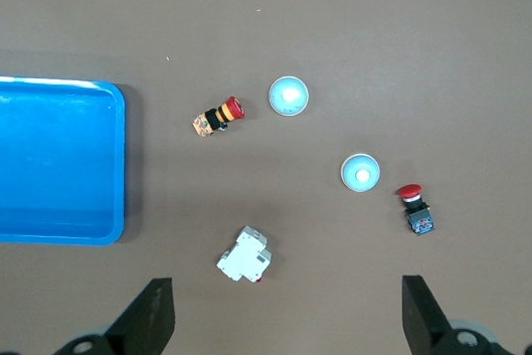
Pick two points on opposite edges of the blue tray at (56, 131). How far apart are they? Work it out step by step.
Real size ~ 26.2 cm
Edges: (56, 79), (56, 243)
Size in the image = 243 - 79 = 164 px
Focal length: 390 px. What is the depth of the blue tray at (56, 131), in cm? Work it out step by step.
Depth = focal length * real size / size in the image = 390 * 26.2 / 164 = 62.3 cm
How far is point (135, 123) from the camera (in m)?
0.639
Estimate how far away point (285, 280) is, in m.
0.668
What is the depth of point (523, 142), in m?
0.655
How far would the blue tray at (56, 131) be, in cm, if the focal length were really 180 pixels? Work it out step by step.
Depth = focal length * real size / size in the image = 180 * 26.2 / 164 = 28.8 cm
